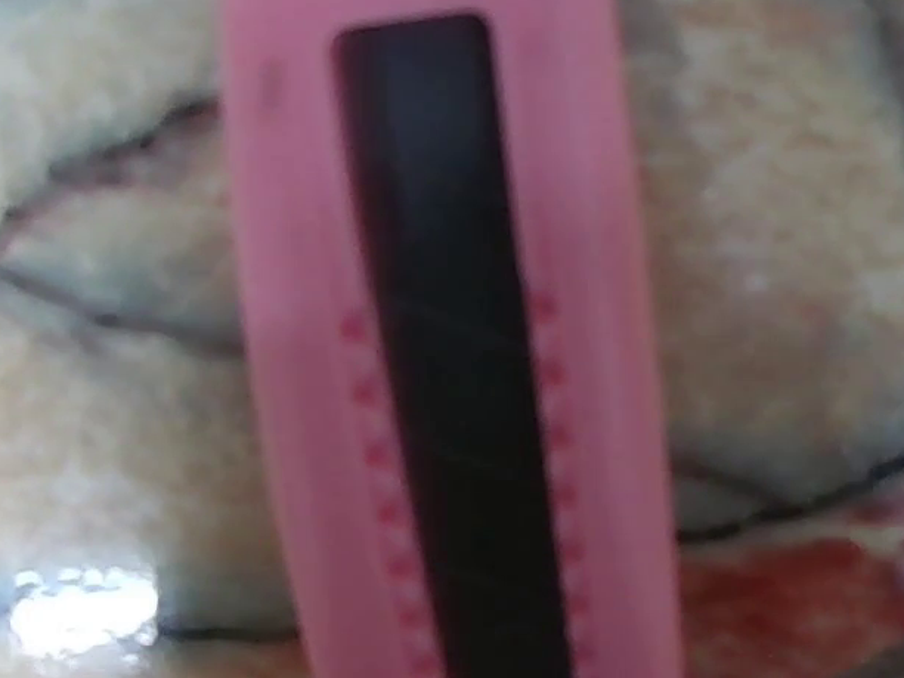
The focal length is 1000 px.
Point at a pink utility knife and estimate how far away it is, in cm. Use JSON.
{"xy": [420, 96], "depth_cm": 5.8}
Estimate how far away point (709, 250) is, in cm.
7.2
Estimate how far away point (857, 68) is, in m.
0.068
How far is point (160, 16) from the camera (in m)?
0.063
